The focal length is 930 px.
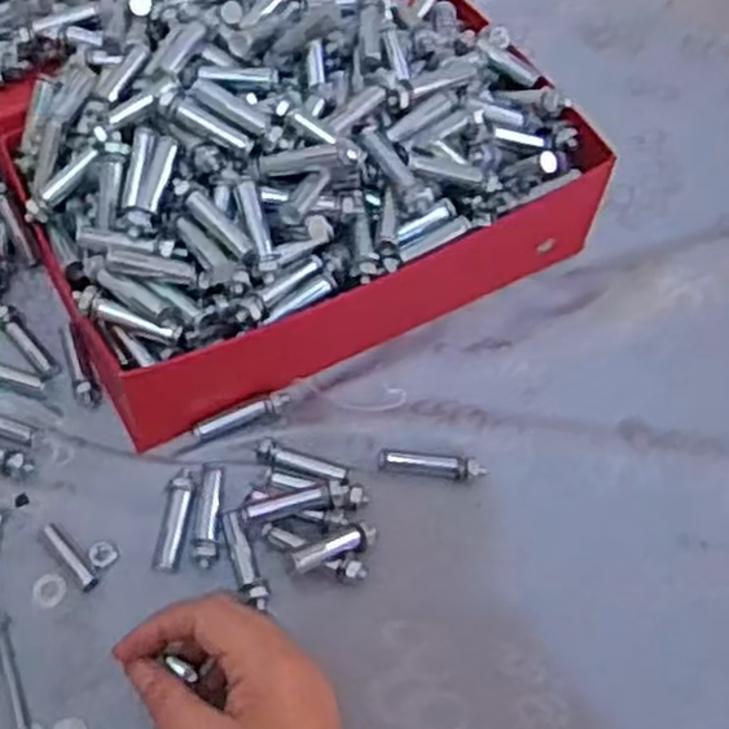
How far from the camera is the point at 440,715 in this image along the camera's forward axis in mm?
429

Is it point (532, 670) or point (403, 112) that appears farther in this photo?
point (403, 112)

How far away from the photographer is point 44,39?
0.544 metres

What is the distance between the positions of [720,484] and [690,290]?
0.127m

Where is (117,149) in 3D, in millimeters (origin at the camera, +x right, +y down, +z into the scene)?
(-124, -107, 456)

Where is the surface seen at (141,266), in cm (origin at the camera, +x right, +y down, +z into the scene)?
(-10.7, -4.7, 43.7)

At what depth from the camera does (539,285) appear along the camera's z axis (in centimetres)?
56.6

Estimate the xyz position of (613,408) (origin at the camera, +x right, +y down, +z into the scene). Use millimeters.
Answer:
(137, 25, 525)

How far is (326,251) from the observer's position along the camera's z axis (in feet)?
1.561

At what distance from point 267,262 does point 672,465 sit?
24.2 centimetres

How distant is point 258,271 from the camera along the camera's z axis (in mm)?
448

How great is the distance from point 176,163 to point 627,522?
0.294 m

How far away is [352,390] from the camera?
0.513 m

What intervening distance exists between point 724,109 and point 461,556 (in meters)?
0.397

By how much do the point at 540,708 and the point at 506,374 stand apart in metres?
0.180

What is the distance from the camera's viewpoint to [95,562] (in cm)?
45.3

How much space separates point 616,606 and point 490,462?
3.74 inches

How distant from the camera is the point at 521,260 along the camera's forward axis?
554mm

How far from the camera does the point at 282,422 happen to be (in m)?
0.498

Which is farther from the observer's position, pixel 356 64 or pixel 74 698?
pixel 356 64

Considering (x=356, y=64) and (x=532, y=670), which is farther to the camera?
(x=356, y=64)
